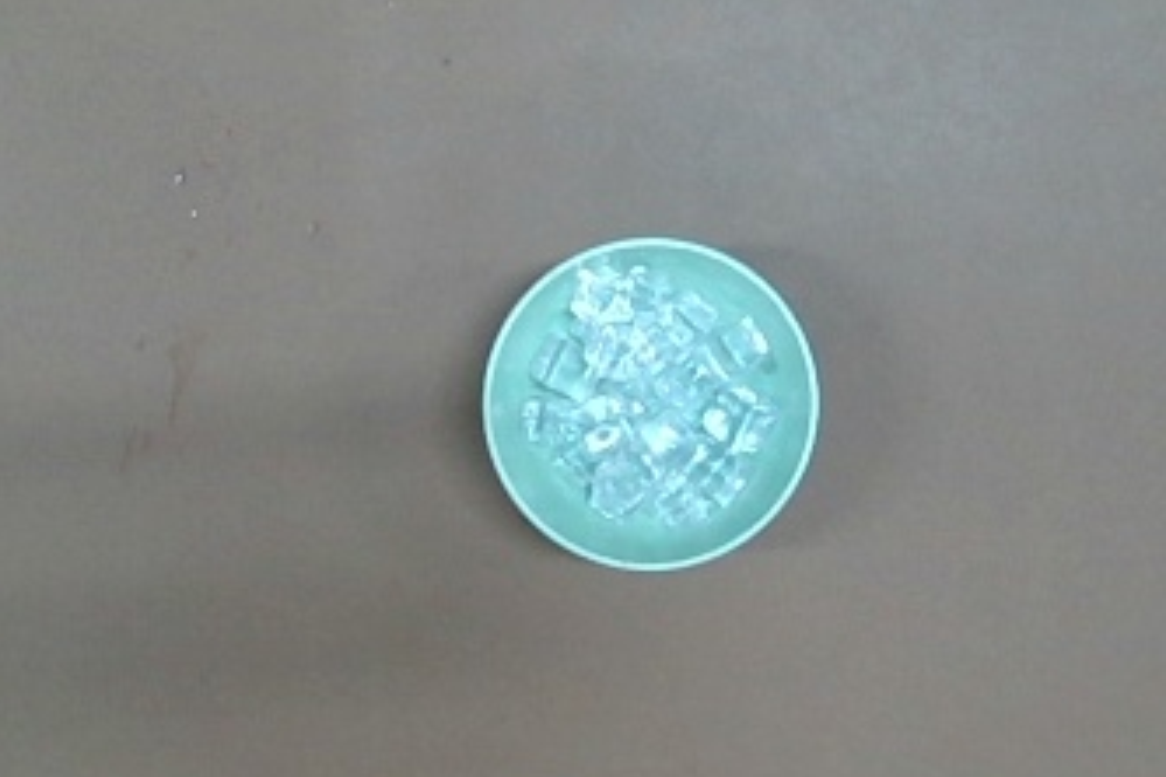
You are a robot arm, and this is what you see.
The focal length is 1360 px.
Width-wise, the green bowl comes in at 137 millimeters.
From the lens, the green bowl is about 568 millimeters away.
